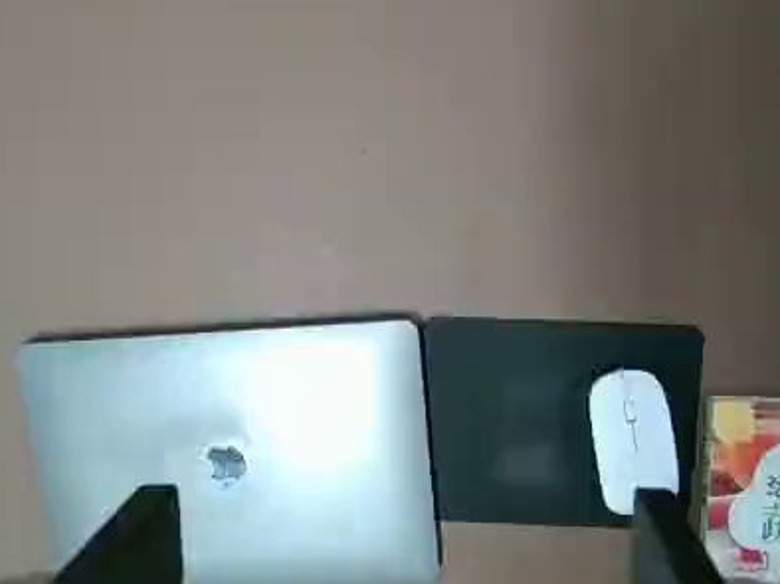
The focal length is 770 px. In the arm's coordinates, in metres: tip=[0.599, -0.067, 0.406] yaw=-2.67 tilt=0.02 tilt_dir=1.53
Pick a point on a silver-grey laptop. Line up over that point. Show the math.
Silver-grey laptop: at (288, 430)
Going straight down, the gripper lands at: (455, 238)
Gap right in the picture ≈ -0.127 m
Gap up in the picture ≈ -0.144 m
Picture right, in the arm's axes = (cos(yaw), sin(yaw)) = (cos(-2.67), sin(-2.67)) = (-0.891, -0.454)
Picture up, in the arm's axes = (-sin(yaw), cos(yaw)) = (0.454, -0.891)
Move = gap right * picture right + gap up * picture up = -0.127 * (-0.891, -0.454) + (-0.144) * (0.454, -0.891) = (0.048, 0.186) m
Goal = tip + move = (0.599, -0.067) + (0.048, 0.186) = (0.647, 0.119) m
Distance to move = sqrt(0.048^2 + 0.186^2) = 0.192 m
Lined up before the move (within 0.02 m)? 0.192 >= 0.02, so no
